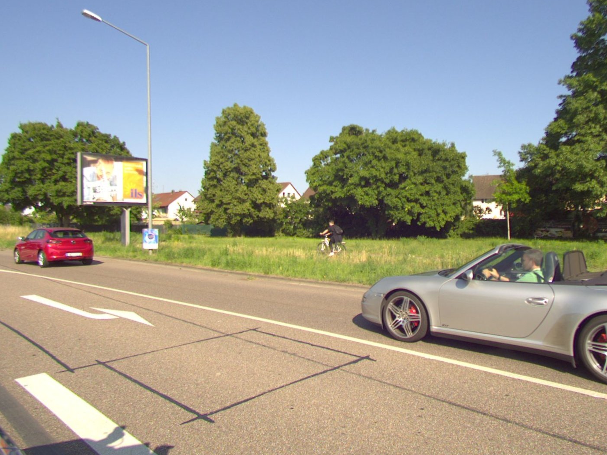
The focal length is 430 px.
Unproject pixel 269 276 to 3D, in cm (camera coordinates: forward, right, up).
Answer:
(1283, -98, -139)

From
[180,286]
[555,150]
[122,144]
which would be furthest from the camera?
[122,144]

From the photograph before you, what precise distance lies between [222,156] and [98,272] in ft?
113

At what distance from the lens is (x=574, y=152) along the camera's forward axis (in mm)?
30147

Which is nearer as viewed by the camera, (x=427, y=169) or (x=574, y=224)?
(x=427, y=169)

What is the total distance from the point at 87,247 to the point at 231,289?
25.5 ft

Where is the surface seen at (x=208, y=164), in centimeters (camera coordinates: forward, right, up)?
(4676, -1007, 654)

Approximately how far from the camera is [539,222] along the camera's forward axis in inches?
1532

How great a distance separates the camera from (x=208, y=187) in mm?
48338

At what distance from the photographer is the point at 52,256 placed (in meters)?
15.7

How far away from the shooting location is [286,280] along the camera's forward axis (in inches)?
480

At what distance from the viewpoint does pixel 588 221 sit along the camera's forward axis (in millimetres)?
40348

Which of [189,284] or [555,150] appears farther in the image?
[555,150]

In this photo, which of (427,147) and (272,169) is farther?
(272,169)

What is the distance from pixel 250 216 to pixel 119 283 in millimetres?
35808

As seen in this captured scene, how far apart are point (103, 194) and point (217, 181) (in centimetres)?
2765

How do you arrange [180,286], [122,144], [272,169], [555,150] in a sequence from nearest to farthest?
[180,286], [555,150], [272,169], [122,144]

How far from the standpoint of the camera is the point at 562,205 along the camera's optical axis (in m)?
34.2

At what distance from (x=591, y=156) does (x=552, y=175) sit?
10590 mm

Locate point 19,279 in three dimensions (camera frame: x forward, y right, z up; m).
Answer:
(13.11, -8.13, -1.43)

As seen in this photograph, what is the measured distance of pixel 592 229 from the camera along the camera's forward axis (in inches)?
1591

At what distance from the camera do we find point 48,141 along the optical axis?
5533cm

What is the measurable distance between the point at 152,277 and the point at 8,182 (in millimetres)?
51495
